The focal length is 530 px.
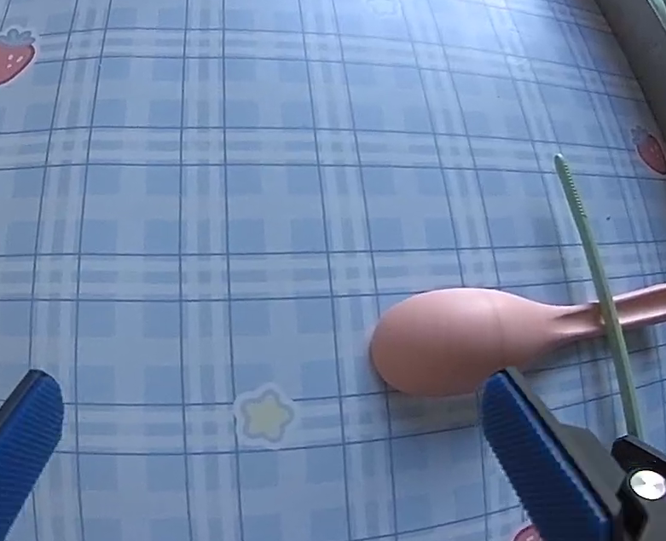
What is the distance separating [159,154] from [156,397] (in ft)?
0.29

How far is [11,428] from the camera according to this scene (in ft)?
0.27

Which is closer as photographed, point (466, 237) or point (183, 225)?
point (183, 225)

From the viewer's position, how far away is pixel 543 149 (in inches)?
9.05

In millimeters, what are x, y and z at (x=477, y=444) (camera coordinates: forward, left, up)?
(182, -54, -64)

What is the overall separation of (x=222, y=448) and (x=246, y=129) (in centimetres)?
11.8

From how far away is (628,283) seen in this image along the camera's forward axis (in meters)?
0.22

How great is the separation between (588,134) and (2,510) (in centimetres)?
27.8

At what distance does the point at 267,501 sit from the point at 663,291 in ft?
0.62

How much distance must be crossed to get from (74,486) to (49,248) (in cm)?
8.3

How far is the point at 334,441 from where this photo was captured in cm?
17.1

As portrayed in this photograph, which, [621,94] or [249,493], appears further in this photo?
[621,94]

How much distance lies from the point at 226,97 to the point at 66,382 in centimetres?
12.4

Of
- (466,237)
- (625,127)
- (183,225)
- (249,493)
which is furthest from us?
(625,127)

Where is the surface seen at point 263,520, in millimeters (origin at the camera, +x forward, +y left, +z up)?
(158, 21, -82)

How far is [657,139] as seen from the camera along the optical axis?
0.26 metres

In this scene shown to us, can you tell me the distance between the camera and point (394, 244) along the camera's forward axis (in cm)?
19.7

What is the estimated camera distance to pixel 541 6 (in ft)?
0.87

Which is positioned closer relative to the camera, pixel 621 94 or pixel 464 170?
pixel 464 170

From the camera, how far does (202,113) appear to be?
0.19 m

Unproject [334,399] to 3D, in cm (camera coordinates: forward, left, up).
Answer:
(17.5, -0.1, -4.4)

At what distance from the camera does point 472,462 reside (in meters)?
0.18

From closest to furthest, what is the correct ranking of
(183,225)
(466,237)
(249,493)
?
1. (249,493)
2. (183,225)
3. (466,237)
